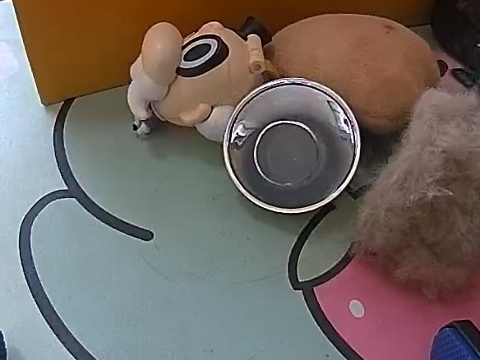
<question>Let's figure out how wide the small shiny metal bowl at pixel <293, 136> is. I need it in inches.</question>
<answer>I'd estimate 1.4 inches.</answer>
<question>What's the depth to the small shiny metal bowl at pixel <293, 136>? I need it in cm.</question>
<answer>Its depth is about 13.6 centimetres.</answer>
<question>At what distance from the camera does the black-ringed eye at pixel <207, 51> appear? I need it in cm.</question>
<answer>13.6 centimetres.</answer>
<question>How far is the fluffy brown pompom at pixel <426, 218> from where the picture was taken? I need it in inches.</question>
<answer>Approximately 4.4 inches.</answer>
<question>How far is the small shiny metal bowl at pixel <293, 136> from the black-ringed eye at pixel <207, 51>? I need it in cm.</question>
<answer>Just about 3.3 centimetres.</answer>
